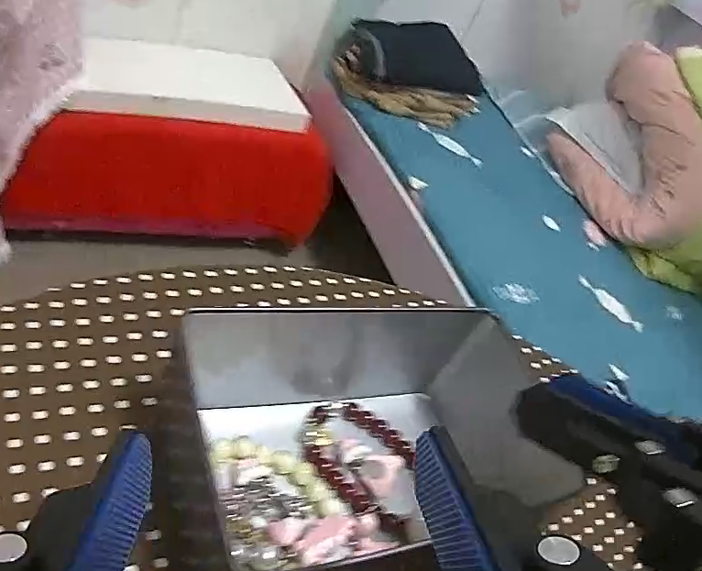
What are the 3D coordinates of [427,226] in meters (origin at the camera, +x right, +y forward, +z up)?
(0.143, 1.051, 0.109)

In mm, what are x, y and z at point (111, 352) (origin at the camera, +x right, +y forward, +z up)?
(-107, 238, -30)

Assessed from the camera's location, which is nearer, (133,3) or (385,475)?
(385,475)

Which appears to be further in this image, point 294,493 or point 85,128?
point 85,128

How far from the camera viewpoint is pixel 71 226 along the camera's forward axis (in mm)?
1133

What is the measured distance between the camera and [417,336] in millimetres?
249

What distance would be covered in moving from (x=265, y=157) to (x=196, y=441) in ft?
3.578

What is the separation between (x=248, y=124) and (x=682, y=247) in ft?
3.530

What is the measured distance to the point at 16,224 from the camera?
3.468 feet

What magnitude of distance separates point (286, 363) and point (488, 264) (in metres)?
0.818

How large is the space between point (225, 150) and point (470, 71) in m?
0.644

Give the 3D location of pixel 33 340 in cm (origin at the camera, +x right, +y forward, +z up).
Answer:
(-14.1, 22.4, -2.4)

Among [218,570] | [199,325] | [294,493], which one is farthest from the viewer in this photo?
[294,493]

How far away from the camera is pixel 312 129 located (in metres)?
1.270

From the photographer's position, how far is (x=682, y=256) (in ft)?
4.134

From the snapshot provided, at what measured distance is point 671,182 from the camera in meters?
1.201

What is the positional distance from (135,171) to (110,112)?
0.447 feet

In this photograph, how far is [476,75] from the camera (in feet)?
4.390

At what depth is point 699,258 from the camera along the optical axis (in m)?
1.246

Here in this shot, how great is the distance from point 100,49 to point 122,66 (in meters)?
0.109

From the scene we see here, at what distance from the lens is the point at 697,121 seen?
3.921 feet

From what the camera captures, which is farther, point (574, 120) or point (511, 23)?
point (511, 23)

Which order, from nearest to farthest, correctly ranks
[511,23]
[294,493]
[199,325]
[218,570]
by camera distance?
[218,570]
[199,325]
[294,493]
[511,23]
